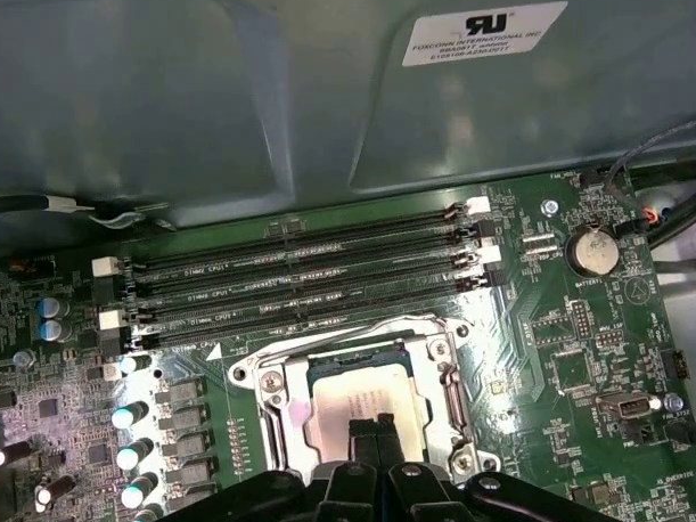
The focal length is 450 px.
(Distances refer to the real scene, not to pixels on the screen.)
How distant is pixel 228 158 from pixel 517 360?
0.143 meters

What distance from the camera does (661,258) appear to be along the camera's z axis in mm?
222

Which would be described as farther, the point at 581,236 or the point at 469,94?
the point at 581,236

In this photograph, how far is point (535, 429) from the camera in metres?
0.190

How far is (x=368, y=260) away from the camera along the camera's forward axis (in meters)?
0.192

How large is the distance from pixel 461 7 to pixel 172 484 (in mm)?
185

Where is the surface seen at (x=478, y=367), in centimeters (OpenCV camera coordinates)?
(5.6, 4.5, 19.1)

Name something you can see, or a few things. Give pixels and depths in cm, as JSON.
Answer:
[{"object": "cpu", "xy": [350, 397], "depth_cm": 17.8}]

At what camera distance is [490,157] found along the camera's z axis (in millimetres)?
177

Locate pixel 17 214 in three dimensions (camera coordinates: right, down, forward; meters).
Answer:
(-0.105, -0.015, 0.143)

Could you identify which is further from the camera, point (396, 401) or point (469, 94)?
point (396, 401)

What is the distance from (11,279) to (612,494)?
0.864ft

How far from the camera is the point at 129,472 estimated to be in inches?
6.84

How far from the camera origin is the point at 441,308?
0.193 m

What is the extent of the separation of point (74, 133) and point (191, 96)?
0.106 ft

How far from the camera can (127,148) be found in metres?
0.119

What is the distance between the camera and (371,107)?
0.382 feet

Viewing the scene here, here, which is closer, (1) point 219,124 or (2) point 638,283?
(1) point 219,124
